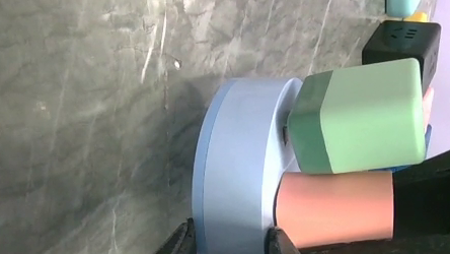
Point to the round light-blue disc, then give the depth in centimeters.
(232, 180), 14 cm
